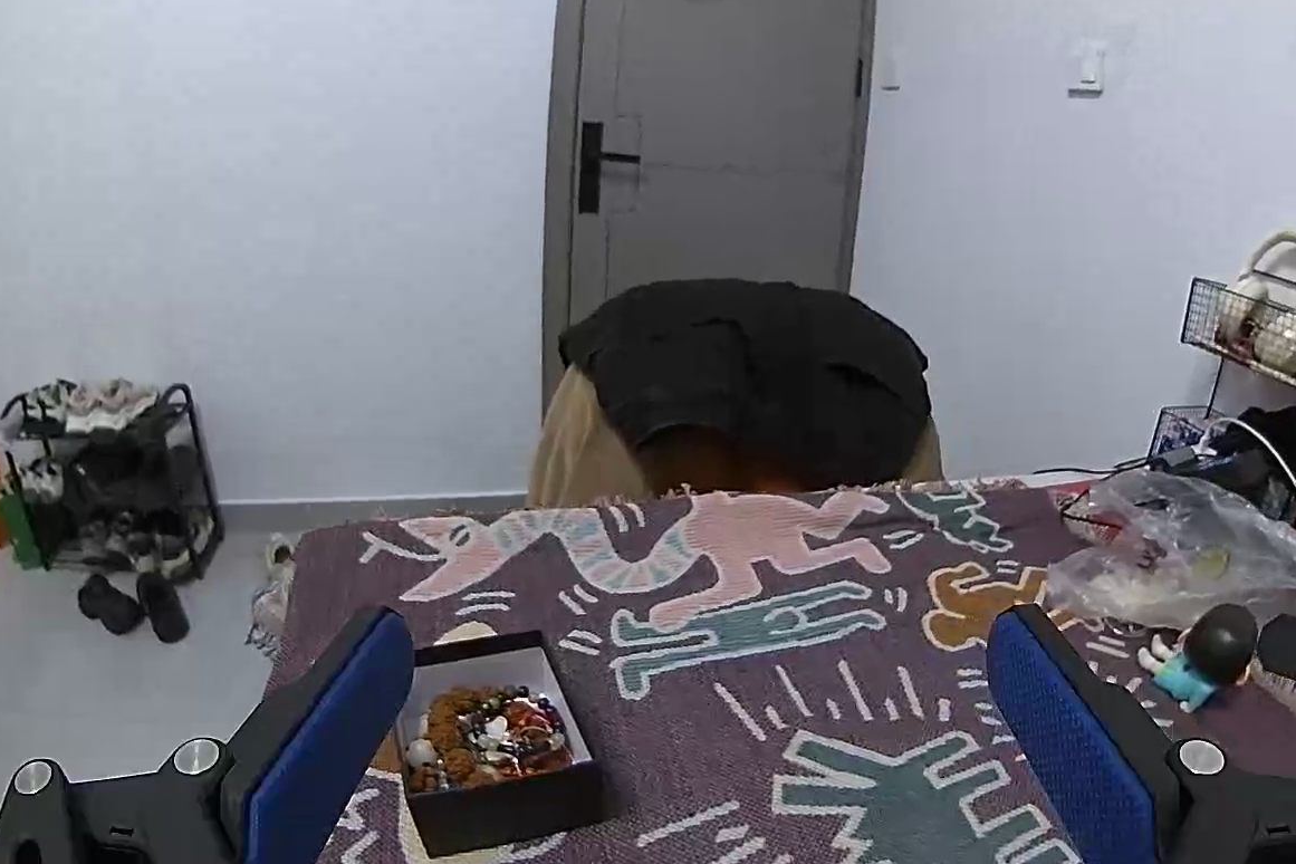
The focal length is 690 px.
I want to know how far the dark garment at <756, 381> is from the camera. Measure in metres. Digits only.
0.871
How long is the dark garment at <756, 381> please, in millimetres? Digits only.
495
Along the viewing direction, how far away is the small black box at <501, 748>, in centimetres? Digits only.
34.0
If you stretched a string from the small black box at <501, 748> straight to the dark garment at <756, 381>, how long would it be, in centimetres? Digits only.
60.6
